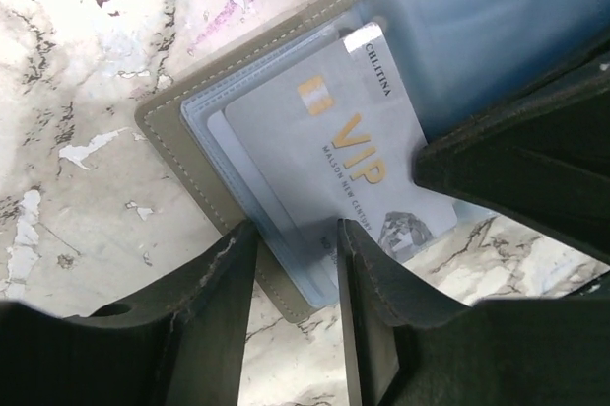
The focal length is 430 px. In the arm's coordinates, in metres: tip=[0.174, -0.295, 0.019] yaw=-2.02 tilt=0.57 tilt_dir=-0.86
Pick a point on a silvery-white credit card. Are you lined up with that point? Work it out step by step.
Silvery-white credit card: at (330, 149)
Going straight down, the gripper lands at: (297, 227)
Error right in the image: about 0.012 m
Error up in the image: about 0.029 m
Image right, in the arm's axes = (cos(yaw), sin(yaw)) = (cos(-2.02), sin(-2.02)) = (-0.434, -0.901)
Image up, in the arm's axes = (-sin(yaw), cos(yaw)) = (0.901, -0.434)
Move = error right * image right + error up * image up = 0.012 * (-0.434, -0.901) + 0.029 * (0.901, -0.434) = (0.021, -0.023) m
Goal = tip + move = (0.174, -0.295) + (0.021, -0.023) = (0.195, -0.318) m
Length of the move = sqrt(0.021^2 + (-0.023)^2) = 0.031 m
Lined up (within 0.02 m)? 0.031 >= 0.02, so no
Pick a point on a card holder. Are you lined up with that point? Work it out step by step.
Card holder: at (487, 1)
Going straight down, the gripper lands at: (297, 227)
Error right in the image: about 0.058 m
Error up in the image: about 0.075 m
Image right, in the arm's axes = (cos(yaw), sin(yaw)) = (cos(-2.02), sin(-2.02)) = (-0.434, -0.901)
Image up, in the arm's axes = (-sin(yaw), cos(yaw)) = (0.901, -0.434)
Move = error right * image right + error up * image up = 0.058 * (-0.434, -0.901) + 0.075 * (0.901, -0.434) = (0.042, -0.085) m
Goal = tip + move = (0.174, -0.295) + (0.042, -0.085) = (0.216, -0.380) m
Length of the move = sqrt(0.042^2 + (-0.085)^2) = 0.095 m
Lined up (within 0.02 m)? 0.095 >= 0.02, so no
